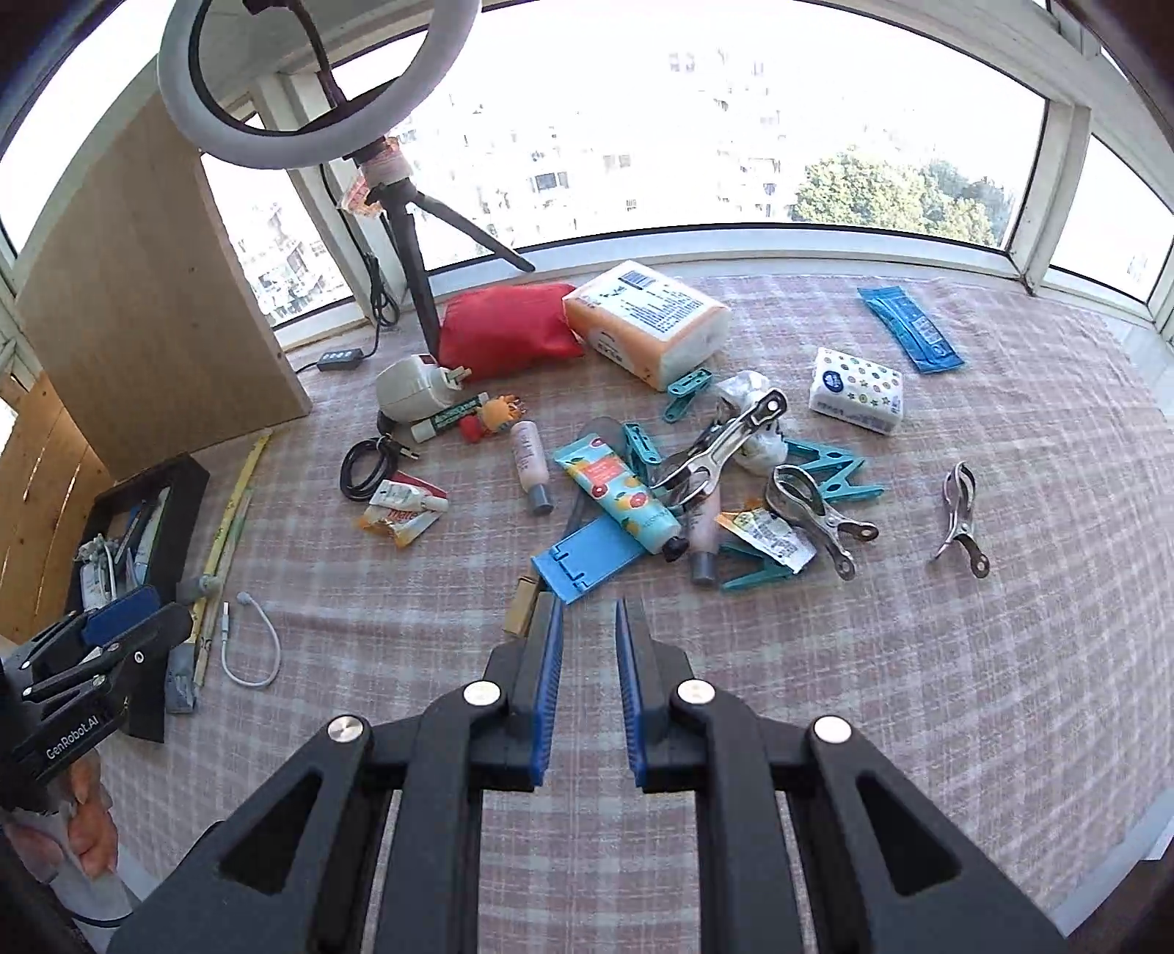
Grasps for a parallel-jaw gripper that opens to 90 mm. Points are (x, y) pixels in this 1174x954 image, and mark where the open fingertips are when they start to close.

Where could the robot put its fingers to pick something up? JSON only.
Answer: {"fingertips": [[539, 421], [545, 525]]}

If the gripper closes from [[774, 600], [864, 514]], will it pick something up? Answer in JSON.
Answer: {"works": true}

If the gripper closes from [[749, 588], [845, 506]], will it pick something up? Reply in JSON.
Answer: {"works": true}

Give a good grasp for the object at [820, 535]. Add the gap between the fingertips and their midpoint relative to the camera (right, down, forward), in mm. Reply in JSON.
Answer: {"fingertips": [[744, 587], [830, 495]], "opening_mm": 90, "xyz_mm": [127, 31, 262]}

